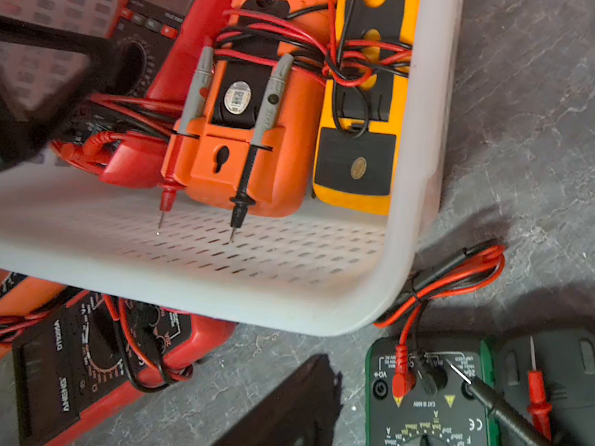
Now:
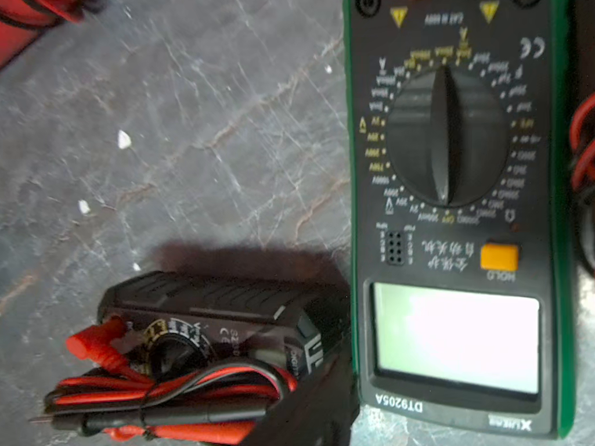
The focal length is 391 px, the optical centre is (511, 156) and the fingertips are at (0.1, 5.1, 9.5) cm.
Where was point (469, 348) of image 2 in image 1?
out of view
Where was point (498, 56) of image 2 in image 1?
[456, 430]
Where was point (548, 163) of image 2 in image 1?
out of view
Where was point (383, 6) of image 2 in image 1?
[389, 392]
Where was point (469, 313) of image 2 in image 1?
out of view
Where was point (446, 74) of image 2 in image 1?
[425, 440]
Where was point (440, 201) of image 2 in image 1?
out of view
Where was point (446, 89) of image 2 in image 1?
out of view
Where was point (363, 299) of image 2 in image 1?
out of view
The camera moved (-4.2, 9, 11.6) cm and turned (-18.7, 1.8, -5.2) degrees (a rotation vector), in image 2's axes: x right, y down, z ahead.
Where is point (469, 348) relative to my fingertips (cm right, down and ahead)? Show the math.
Match in image 1: out of view, so can't triangulate
Depth by eye ≈ 14.1 cm
Right of the camera ≈ -1.5 cm
Down from the camera ≈ 6.5 cm
Offset = (right, down, depth) - fingertips = (-1.5, 6.5, 14.1) - (0.1, 5.1, 9.5) = (-1.6, 1.4, 4.6) cm
Would the fingertips close on that exact spot? no
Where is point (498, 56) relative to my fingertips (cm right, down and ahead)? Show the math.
Match in image 1: (456, 430)
Lens distortion: small, but non-square pixels can throw off triangulation
Depth by eye ≈ 12.7 cm
Right of the camera ≈ -0.4 cm
Down from the camera ≈ -3.0 cm
Offset = (right, down, depth) - fingertips = (-0.4, -3.0, 12.7) - (0.1, 5.1, 9.5) = (-0.5, -8.1, 3.2) cm
Would the fingertips close on that exact spot? no
